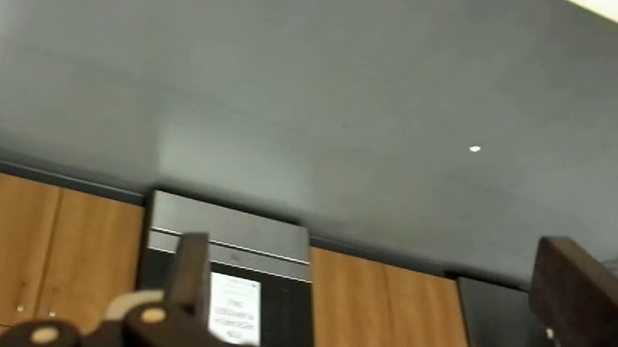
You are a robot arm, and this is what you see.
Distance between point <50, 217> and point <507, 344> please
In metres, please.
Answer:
About 2.14 meters
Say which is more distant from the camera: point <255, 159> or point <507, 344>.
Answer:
Point <507, 344>
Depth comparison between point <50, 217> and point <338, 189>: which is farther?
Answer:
Point <338, 189>
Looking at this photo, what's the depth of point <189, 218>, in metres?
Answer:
About 2.31 meters
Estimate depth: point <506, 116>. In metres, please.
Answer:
About 2.10 meters
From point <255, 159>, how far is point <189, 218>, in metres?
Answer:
About 0.37 meters
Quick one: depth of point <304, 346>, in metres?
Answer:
About 2.31 meters
